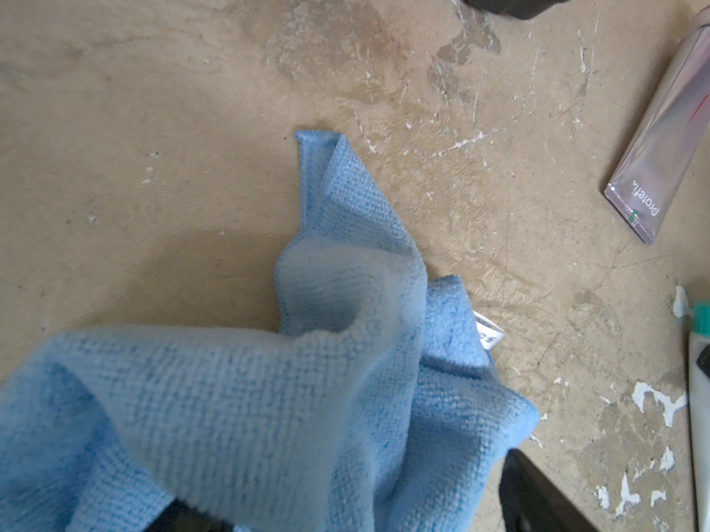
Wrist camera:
Operator: Next: the surface at 7,219 or the surface at 437,108, which is closer to the camera?
Robot: the surface at 7,219
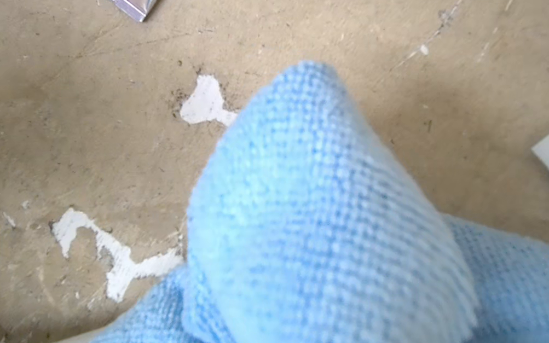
Operator: Next: the surface at 175,75 or the surface at 518,23, which is closer to the camera?
Robot: the surface at 518,23
